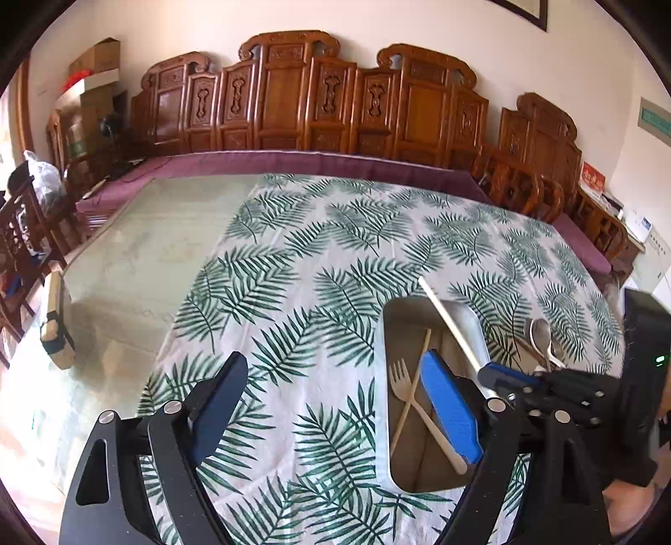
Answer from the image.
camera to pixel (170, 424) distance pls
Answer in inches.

I'd estimate 2.4 inches.

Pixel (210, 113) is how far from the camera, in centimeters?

That's 104.9 centimeters.

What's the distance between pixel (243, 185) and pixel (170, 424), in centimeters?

62.7 centimeters or so.

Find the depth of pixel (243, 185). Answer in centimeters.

58.4 centimeters from the camera.

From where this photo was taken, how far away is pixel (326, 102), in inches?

I'd estimate 40.4 inches.

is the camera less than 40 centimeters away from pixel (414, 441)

Yes

